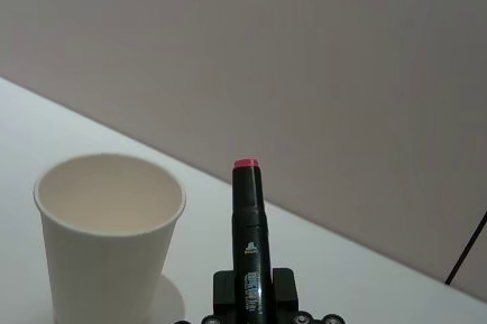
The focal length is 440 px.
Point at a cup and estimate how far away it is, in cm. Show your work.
Location: (104, 242)
Endpoints: (47, 261), (170, 241)
Size in pixels = sqrt((170 - 47)^2 + (261 - 241)^2) = 125 px
True size ≈ 7.4 cm
Depth = focal length * true size / size in pixels = 440 * 7.4 / 125 = 26.0 cm
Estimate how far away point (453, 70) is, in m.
0.369
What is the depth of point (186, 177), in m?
0.507
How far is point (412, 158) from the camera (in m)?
0.414
